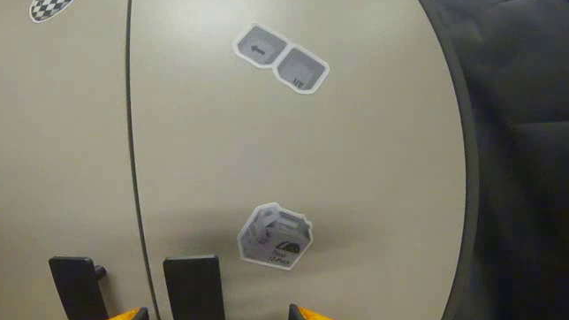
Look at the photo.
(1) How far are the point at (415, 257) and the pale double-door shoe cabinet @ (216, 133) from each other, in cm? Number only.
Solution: 17.6
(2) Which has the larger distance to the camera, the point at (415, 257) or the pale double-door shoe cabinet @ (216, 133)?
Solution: point at (415, 257)
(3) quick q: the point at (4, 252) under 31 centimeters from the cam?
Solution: yes
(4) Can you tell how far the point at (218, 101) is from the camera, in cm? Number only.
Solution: 16.3
